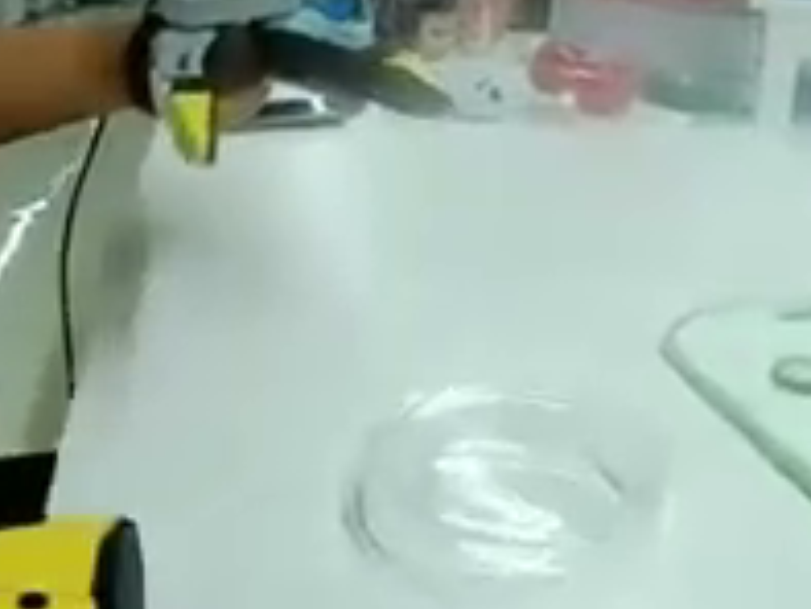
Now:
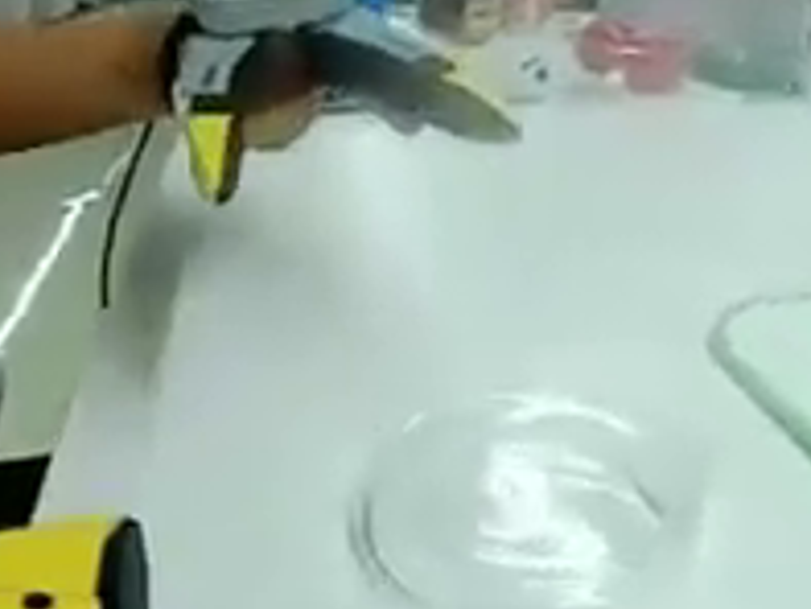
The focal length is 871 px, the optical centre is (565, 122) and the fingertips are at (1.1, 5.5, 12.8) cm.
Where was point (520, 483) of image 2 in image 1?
[497, 471]
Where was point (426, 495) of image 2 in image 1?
[412, 480]
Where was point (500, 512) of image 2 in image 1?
[479, 498]
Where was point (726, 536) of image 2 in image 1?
[683, 523]
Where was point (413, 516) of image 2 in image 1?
[401, 499]
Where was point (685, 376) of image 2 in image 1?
[643, 377]
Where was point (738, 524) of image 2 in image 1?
[694, 512]
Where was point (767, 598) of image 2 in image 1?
[722, 571]
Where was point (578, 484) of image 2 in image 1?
[550, 472]
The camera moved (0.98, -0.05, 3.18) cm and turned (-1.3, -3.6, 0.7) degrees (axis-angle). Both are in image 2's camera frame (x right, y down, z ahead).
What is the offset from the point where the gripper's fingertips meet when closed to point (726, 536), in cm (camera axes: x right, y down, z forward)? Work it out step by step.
Match in image 1: (683, 523)
Lens distortion: too large to triangulate
Depth by eye ≈ 25.4 cm
Right of the camera ≈ 5.2 cm
Down from the camera ≈ 13.3 cm
Offset = (right, down, depth) - fingertips = (5.2, 13.3, 25.4) - (1.1, 5.5, 12.8) = (4.1, 7.8, 12.6) cm
If I closed now, would that point be between the fingertips? no
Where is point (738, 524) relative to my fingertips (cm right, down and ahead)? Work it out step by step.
Match in image 1: (694, 512)
Lens distortion: too large to triangulate
Depth by eye ≈ 26.1 cm
Right of the camera ≈ 5.7 cm
Down from the camera ≈ 13.3 cm
Offset = (right, down, depth) - fingertips = (5.7, 13.3, 26.1) - (1.1, 5.5, 12.8) = (4.6, 7.8, 13.3) cm
If I closed now, would that point be between the fingertips? no
